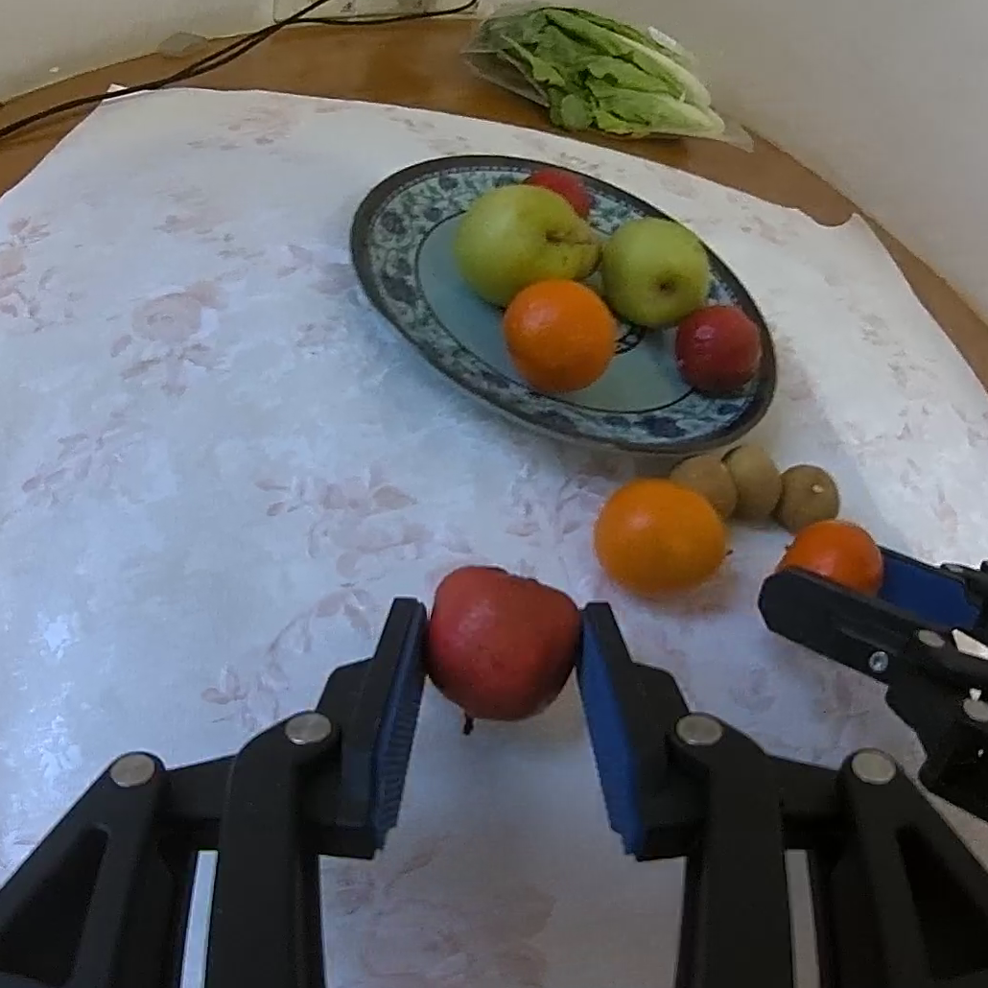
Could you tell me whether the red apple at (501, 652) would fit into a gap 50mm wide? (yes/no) Yes.
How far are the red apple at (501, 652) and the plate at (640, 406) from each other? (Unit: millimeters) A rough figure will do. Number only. 123
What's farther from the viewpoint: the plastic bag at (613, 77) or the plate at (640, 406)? plastic bag
